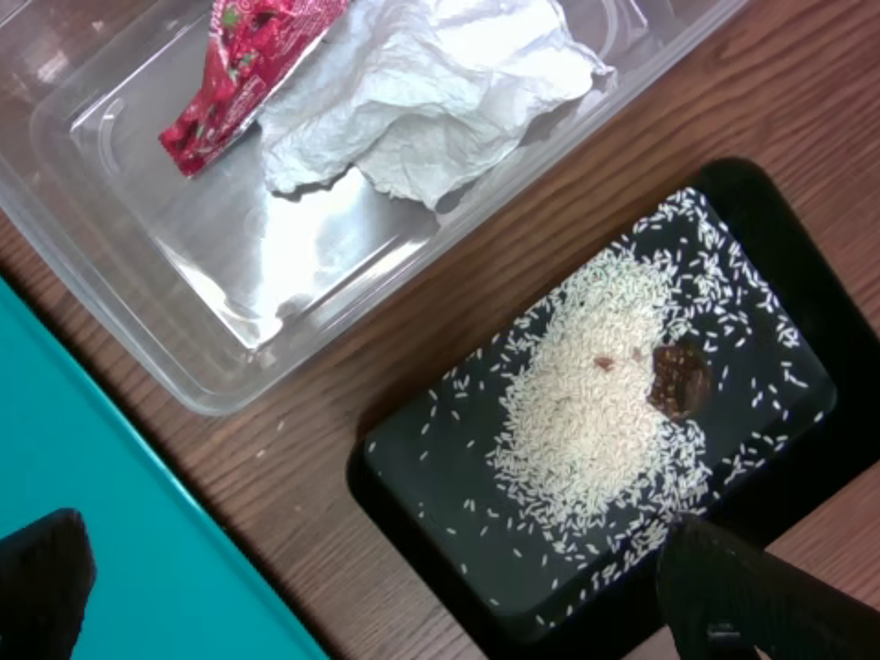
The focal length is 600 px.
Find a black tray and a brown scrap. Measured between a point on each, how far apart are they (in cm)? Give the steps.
Black tray: pixel (781, 312), depth: about 34.8 cm
Brown scrap: pixel (675, 378), depth: about 33.7 cm
Offset in the image plane: about 7.9 cm
Depth offset = 34.8 - 33.7 = 1.1 cm
Total distance = sqrt(offset in the image plane^2 + depth offset^2) = sqrt(7.9^2 + 1.1^2) = 8.0 cm
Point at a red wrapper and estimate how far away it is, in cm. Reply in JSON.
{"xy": [241, 83], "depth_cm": 28.9}
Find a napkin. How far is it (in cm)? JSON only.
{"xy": [415, 92], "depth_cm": 26.8}
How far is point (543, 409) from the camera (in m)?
0.345
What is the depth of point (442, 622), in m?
0.359
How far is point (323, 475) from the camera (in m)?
0.348
